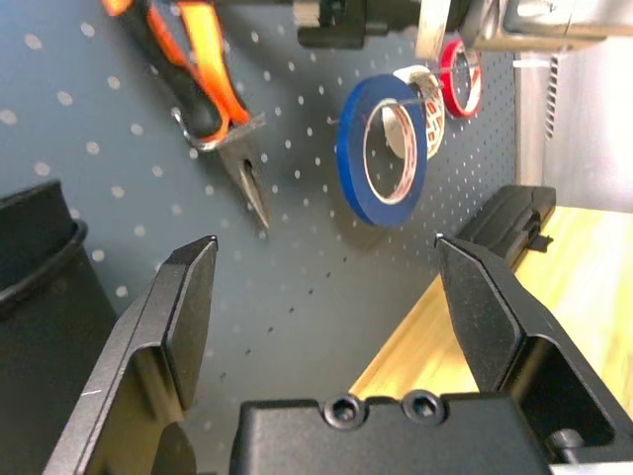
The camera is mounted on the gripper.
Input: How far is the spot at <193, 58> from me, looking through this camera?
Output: 20.2 centimeters
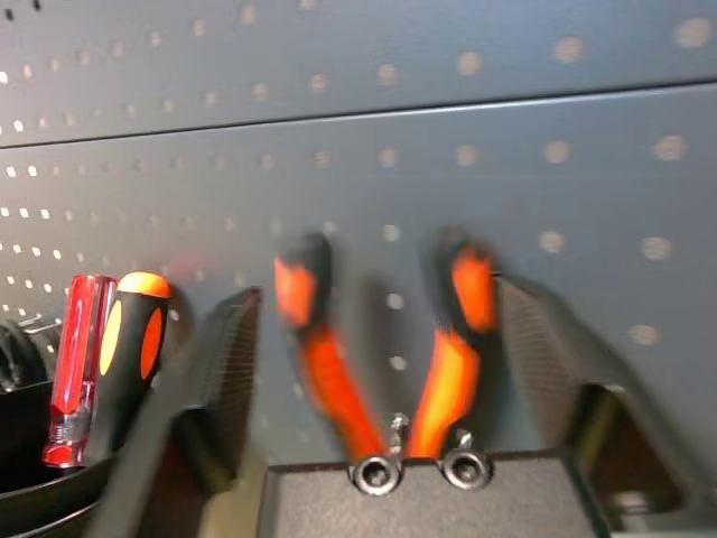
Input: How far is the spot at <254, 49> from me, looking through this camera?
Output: 18.0 centimeters
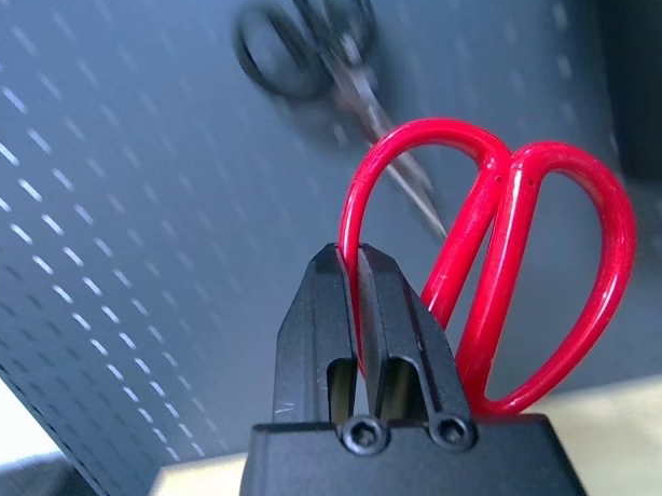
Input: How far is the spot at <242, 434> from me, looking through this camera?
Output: 34.6 centimeters
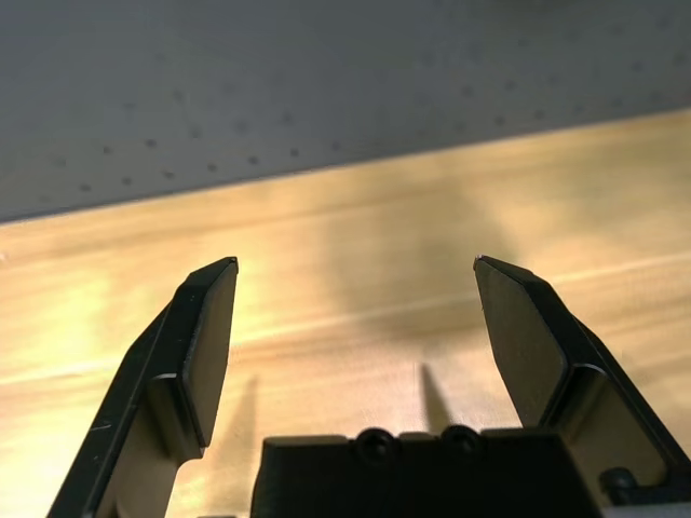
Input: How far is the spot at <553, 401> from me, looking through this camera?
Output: 8.6 centimeters
